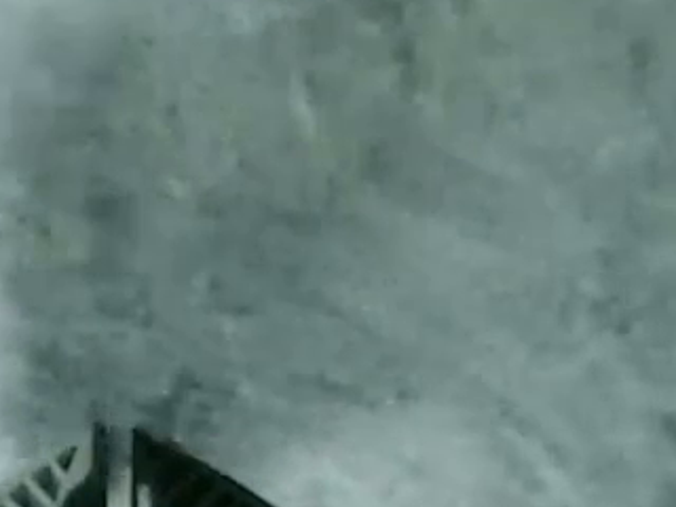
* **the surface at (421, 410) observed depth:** 12.3 cm
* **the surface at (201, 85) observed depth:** 10.6 cm
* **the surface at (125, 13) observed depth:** 10.3 cm
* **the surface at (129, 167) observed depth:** 10.8 cm
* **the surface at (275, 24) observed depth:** 10.6 cm
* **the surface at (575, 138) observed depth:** 11.5 cm
